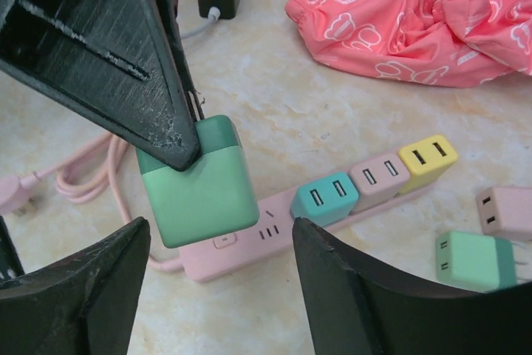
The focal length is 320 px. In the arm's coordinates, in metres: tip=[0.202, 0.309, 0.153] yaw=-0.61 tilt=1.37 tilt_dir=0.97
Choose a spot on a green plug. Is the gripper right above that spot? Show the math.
Green plug: at (202, 197)
Spot straight below the gripper: (223, 223)
Offset right in the picture: about -0.006 m
Offset up in the picture: about -0.002 m
Picture right, in the arm's axes = (cos(yaw), sin(yaw)) = (cos(-0.61), sin(-0.61)) = (0.820, -0.573)
Picture up, in the arm's axes = (-sin(yaw), cos(yaw)) = (0.573, 0.820)
Move = offset right * picture right + offset up * picture up = -0.006 * (0.820, -0.573) + (-0.002) * (0.573, 0.820) = (-0.006, 0.002) m
New position = tip + move = (0.202, 0.309) + (-0.006, 0.002) = (0.196, 0.311) m
Length of the move = sqrt((-0.006)^2 + 0.002^2) = 0.006 m
Lined up (within 0.02 m)? 0.006 < 0.02, so yes
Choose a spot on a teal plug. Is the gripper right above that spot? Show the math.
Teal plug: at (474, 255)
Spot straight below the gripper: (223, 223)
Offset right in the picture: about 0.189 m
Offset up in the picture: about 0.011 m (as if seen from straight overhead; perspective puts the point's pixel below the landing spot)
Picture right, in the arm's axes = (cos(yaw), sin(yaw)) = (cos(-0.61), sin(-0.61)) = (0.820, -0.573)
Picture up, in the arm's axes = (-sin(yaw), cos(yaw)) = (0.573, 0.820)
Move = offset right * picture right + offset up * picture up = 0.189 * (0.820, -0.573) + 0.011 * (0.573, 0.820) = (0.161, -0.099) m
New position = tip + move = (0.202, 0.309) + (0.161, -0.099) = (0.363, 0.210) m
Length of the move = sqrt(0.161^2 + (-0.099)^2) = 0.189 m
Lined up (within 0.02 m)? 0.189 >= 0.02, so no
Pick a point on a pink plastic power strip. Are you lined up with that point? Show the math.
Pink plastic power strip: at (213, 257)
Spot straight below the gripper: (223, 223)
Offset right in the picture: about -0.015 m
Offset up in the picture: about 0.015 m (as if seen from straight overhead; perspective puts the point's pixel below the landing spot)
Picture right, in the arm's axes = (cos(yaw), sin(yaw)) = (cos(-0.61), sin(-0.61)) = (0.820, -0.573)
Picture up, in the arm's axes = (-sin(yaw), cos(yaw)) = (0.573, 0.820)
Move = offset right * picture right + offset up * picture up = -0.015 * (0.820, -0.573) + 0.015 * (0.573, 0.820) = (-0.004, 0.021) m
New position = tip + move = (0.202, 0.309) + (-0.004, 0.021) = (0.198, 0.330) m
Length of the move = sqrt((-0.004)^2 + 0.021^2) = 0.021 m
Lined up (within 0.02 m)? 0.021 >= 0.02, so no
